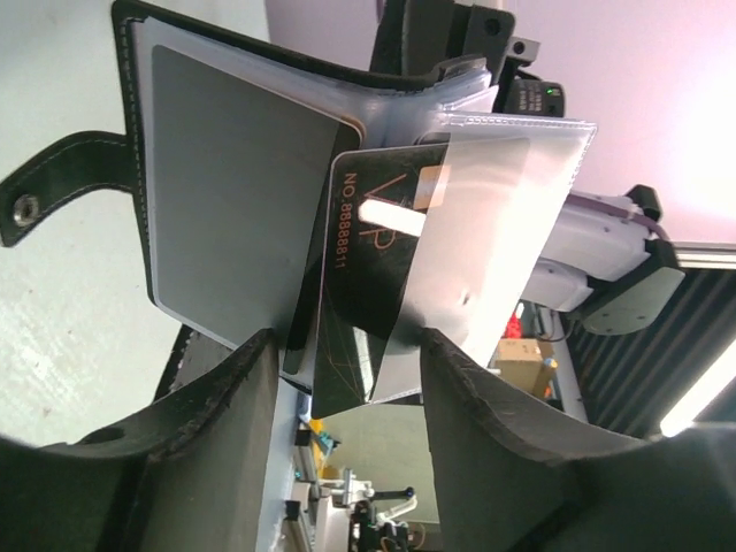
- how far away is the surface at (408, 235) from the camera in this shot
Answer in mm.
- Approximately 123 mm
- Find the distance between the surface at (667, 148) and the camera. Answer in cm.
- Approximately 73.0 cm
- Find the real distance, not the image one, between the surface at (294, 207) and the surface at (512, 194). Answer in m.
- Approximately 0.055 m
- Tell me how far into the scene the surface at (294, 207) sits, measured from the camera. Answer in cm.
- Approximately 12.5 cm
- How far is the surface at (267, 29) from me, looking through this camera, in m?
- Approximately 0.575 m
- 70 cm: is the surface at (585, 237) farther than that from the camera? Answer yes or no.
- No
